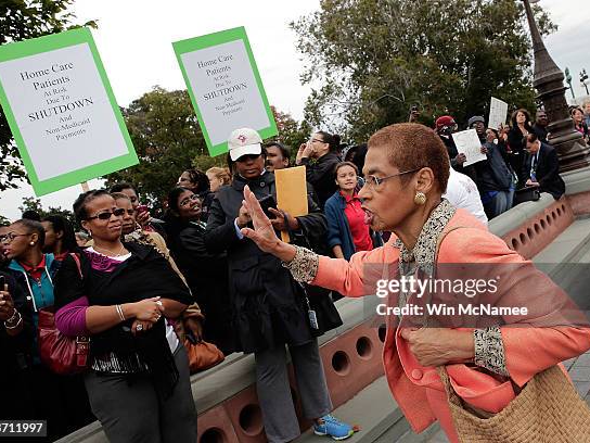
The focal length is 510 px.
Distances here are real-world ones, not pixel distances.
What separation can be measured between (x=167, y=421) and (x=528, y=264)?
6.67 ft

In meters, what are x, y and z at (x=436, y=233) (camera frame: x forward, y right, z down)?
(1.74, 0.49, 0.04)

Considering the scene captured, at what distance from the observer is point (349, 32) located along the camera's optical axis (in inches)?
1074

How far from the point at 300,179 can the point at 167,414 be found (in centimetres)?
146

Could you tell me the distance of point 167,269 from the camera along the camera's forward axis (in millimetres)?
2919

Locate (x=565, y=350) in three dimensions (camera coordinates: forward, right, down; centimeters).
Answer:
(151, 81, 38)

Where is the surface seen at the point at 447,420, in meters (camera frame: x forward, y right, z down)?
(1.88, 0.57, 0.74)

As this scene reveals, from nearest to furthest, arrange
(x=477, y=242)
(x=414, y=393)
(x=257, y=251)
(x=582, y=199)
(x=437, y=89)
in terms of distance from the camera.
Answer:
(x=477, y=242) < (x=414, y=393) < (x=257, y=251) < (x=582, y=199) < (x=437, y=89)

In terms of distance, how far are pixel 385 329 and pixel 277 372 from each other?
1.31 m

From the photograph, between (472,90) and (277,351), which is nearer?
(277,351)

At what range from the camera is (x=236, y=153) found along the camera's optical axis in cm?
336

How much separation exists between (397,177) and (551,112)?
336 inches

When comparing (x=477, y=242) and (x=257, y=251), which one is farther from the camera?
(x=257, y=251)

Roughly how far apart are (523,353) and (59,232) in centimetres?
390

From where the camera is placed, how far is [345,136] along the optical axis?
94.9 ft

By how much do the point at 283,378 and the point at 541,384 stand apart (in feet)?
6.36

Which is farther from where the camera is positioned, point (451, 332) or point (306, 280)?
point (306, 280)

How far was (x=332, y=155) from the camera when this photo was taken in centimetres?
552

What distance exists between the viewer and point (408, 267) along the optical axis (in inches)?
76.3

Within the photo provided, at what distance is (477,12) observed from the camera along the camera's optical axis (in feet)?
86.0

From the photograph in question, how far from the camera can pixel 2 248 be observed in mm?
3892

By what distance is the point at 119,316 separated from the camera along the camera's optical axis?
2.53 meters

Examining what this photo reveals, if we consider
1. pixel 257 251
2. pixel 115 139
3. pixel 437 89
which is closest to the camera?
pixel 257 251
